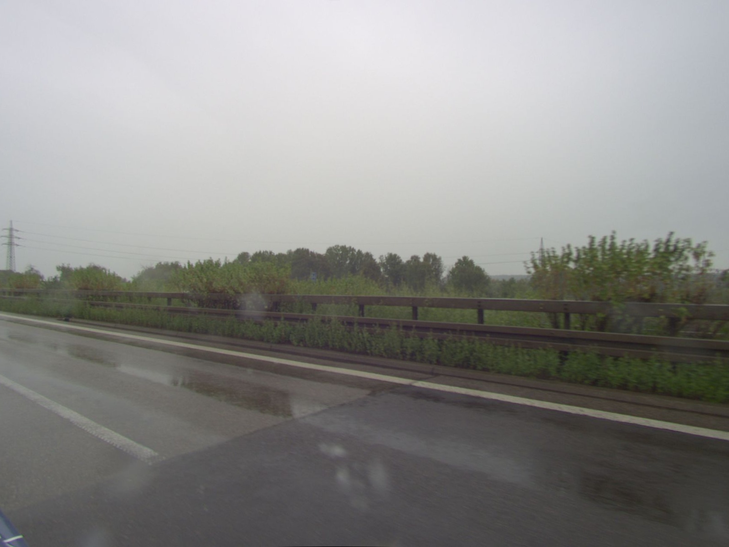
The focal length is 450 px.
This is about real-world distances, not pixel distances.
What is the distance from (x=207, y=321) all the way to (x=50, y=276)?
14499 millimetres

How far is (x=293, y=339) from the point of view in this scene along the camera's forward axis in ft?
32.6

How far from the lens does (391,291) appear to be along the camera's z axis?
10.0 metres

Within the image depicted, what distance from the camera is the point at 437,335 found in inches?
306

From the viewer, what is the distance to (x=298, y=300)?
10.2 metres

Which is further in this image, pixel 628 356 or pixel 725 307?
pixel 628 356

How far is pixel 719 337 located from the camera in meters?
6.07

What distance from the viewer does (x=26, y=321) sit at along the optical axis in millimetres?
17404

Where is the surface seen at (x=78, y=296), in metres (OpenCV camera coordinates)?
(-12.14, 0.93, 18.59)

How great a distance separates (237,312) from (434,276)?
5.05 meters

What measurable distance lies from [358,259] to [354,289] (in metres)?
0.77

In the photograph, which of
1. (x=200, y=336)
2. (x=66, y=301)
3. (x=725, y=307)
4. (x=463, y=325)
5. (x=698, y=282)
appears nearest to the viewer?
(x=725, y=307)

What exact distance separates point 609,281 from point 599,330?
2.69 ft

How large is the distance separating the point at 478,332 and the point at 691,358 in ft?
9.02

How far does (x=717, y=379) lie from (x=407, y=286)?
17.6 ft

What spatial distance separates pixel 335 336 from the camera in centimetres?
924

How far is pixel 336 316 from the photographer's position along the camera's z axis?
30.5ft

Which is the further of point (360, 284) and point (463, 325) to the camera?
point (360, 284)

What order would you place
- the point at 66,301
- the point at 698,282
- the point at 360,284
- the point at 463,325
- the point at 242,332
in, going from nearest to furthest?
1. the point at 698,282
2. the point at 463,325
3. the point at 360,284
4. the point at 242,332
5. the point at 66,301

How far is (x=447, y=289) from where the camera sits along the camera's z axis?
1024 cm

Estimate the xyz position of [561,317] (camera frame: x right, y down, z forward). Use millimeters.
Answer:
(3566, 789, 8516)

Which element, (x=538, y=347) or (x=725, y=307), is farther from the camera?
(x=538, y=347)

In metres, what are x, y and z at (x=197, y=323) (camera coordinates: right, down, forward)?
(-4.60, 1.33, 12.26)
